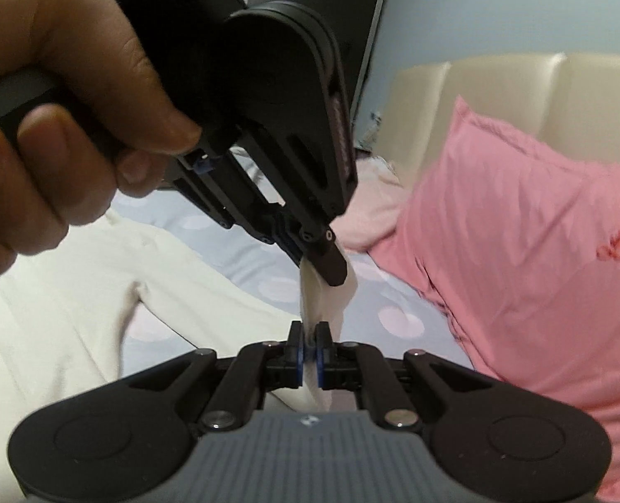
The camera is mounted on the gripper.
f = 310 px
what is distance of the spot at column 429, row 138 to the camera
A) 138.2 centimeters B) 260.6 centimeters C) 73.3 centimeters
C
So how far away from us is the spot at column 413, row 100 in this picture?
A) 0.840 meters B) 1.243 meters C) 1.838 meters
A
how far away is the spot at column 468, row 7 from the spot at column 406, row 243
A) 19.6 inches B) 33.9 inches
B
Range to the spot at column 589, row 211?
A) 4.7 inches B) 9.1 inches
B
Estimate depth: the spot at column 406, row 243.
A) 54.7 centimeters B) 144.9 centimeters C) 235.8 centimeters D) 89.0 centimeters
A
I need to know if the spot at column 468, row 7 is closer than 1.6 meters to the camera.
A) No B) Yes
B
